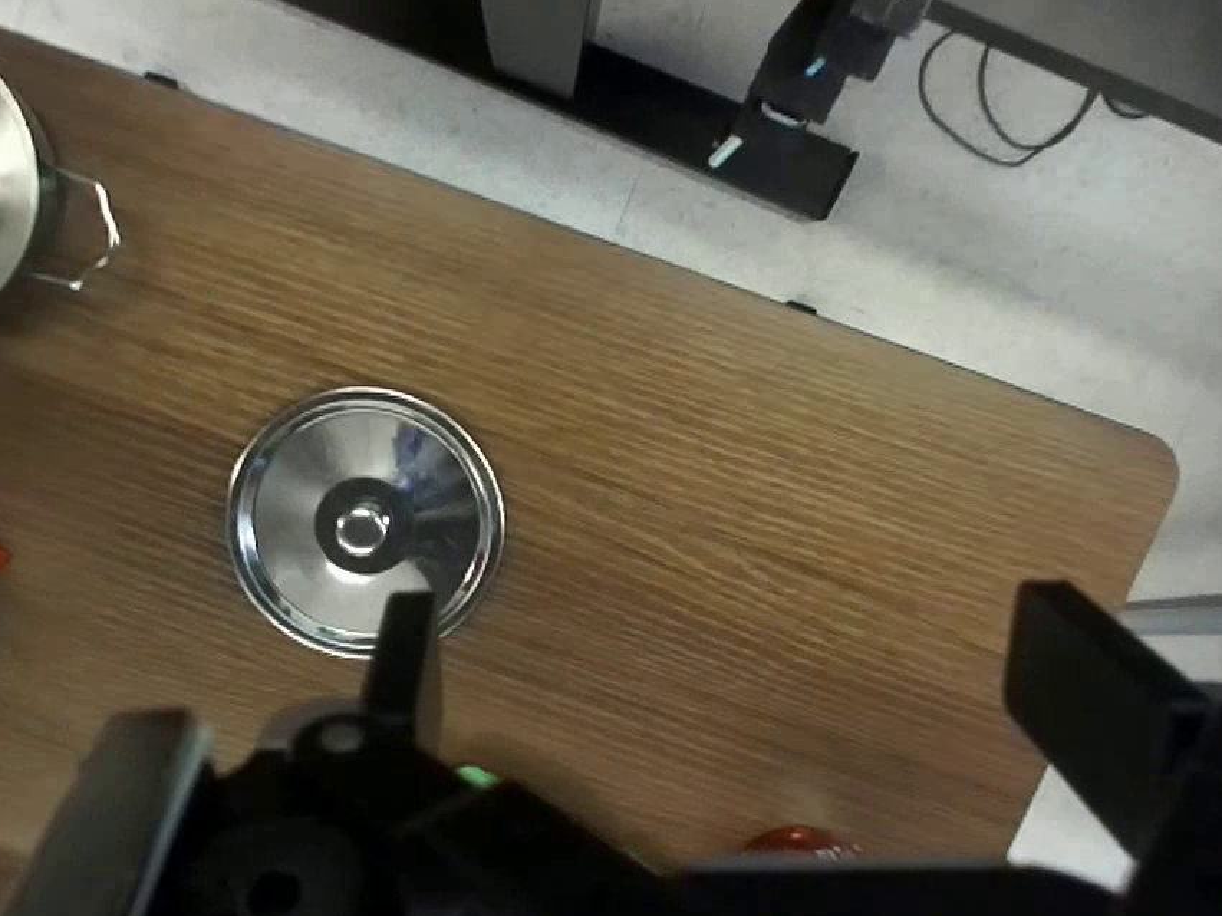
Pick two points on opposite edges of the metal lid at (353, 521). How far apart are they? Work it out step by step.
Physical span ≈ 10.2 cm
Opposite edges: (233, 554), (497, 482)
Span in the image = √((497 − 233)² + (554 − 482)²) = 274 px
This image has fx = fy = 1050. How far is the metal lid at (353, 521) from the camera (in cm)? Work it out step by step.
Distance = focal length × physical span / span in the image = 1050 × 10.2 / 274 = 39.1 cm
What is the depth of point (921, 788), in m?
0.41
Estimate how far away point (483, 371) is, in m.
0.39
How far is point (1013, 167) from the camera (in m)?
1.10
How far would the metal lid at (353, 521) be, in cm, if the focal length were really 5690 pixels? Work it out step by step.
Distance = focal length × physical span / span in the image = 5690 × 10.2 / 274 = 211.8 cm
